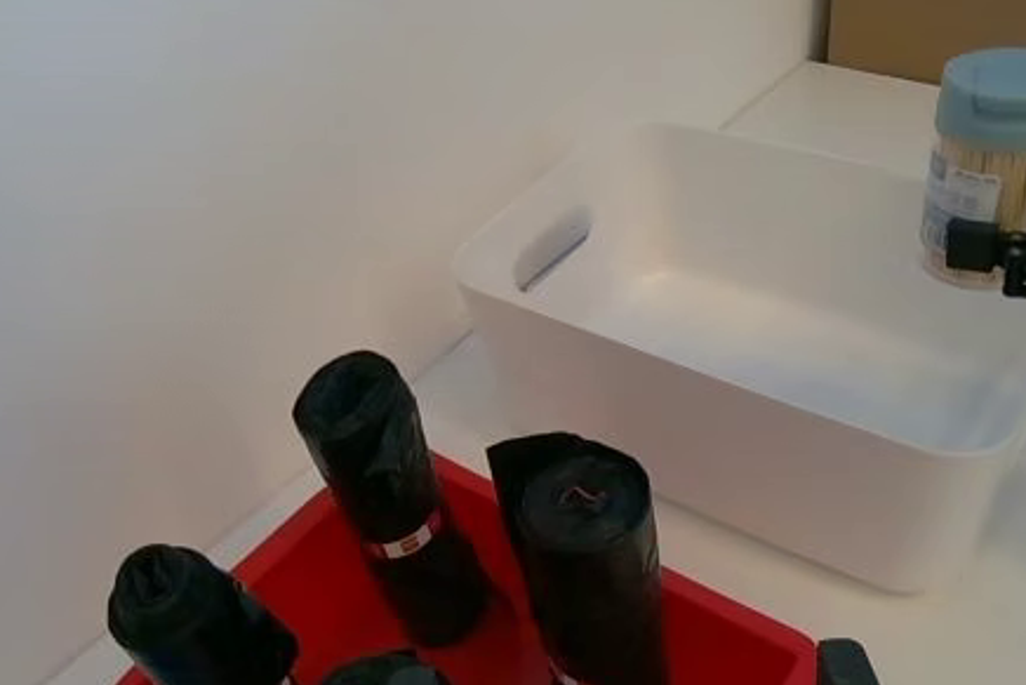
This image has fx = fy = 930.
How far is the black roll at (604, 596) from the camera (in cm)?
32.4
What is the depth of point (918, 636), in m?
0.438
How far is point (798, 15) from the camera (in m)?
0.872
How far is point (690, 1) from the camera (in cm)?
71.4
